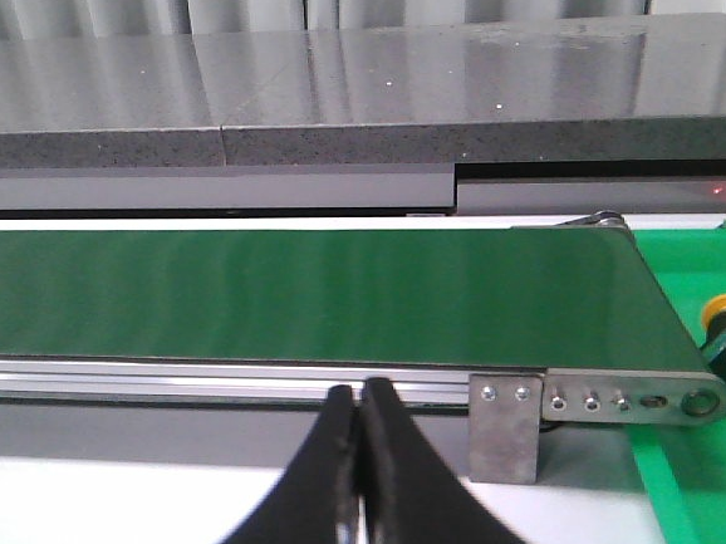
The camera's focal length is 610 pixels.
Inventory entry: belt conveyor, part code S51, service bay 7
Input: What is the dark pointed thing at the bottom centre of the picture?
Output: The gripper's tip
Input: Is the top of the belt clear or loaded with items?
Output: The visible top of the belt is clear.
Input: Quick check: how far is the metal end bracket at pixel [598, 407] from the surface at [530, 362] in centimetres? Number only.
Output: 3.5
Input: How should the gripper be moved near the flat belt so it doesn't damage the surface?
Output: Slowly, without scraping the belt
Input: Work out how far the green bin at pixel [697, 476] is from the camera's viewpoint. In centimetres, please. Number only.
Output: 30.3
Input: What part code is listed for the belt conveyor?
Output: S51
